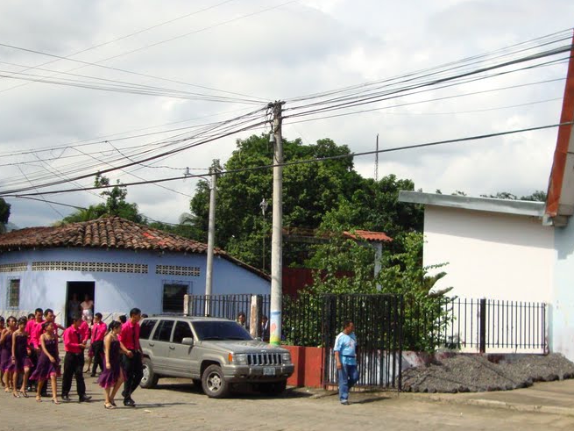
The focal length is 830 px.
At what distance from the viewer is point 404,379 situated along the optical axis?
17940 mm

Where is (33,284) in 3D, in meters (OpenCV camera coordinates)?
(-9.41, 2.58, 30.65)

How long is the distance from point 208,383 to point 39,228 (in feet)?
68.3

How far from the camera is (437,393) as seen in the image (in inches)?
686

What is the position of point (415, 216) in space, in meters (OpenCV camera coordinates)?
(8.44, 0.06, 54.16)

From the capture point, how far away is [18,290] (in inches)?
1252

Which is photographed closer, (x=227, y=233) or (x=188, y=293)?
(x=188, y=293)

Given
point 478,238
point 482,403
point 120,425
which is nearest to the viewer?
point 120,425

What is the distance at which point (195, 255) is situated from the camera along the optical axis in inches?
1253

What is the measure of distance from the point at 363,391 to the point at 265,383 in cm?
227

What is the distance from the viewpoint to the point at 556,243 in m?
22.4

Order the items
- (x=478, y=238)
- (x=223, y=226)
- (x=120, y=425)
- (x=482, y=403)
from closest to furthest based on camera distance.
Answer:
(x=120, y=425), (x=482, y=403), (x=478, y=238), (x=223, y=226)

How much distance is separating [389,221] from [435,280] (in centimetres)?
2842

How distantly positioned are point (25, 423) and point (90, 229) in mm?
19395

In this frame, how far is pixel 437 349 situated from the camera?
20118 mm

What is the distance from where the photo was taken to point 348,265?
79.2 feet

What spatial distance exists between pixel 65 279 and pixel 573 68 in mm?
18585

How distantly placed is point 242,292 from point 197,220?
71.6 ft

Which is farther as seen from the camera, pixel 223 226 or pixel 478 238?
pixel 223 226

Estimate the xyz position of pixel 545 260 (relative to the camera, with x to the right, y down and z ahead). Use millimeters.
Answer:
(7139, 1237, 22777)

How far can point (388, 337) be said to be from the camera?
59.1ft

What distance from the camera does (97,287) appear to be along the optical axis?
97.2 ft

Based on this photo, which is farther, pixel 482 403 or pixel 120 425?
pixel 482 403
